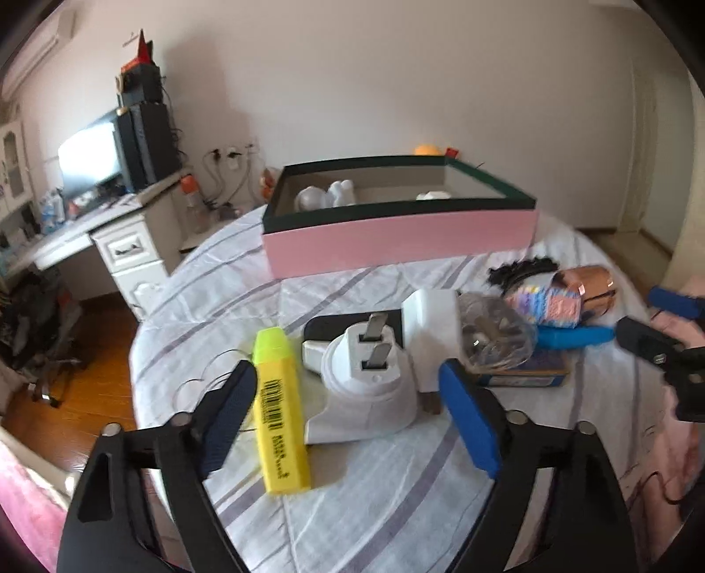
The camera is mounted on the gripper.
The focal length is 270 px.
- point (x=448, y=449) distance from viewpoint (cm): 10.7
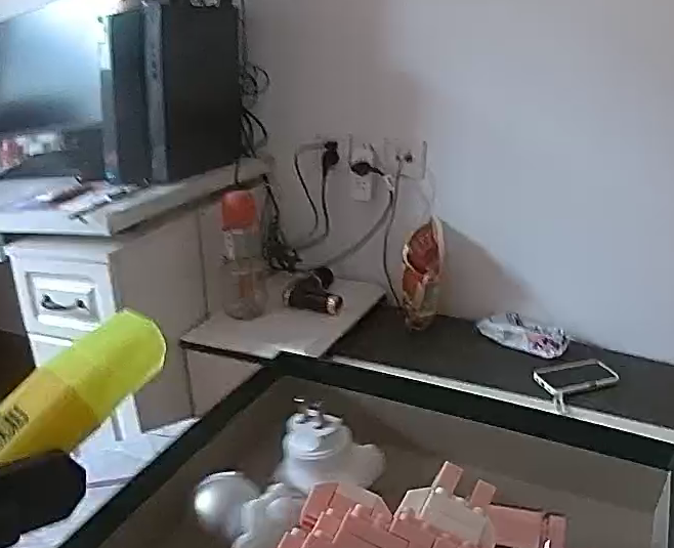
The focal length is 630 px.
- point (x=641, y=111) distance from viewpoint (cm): 108.8
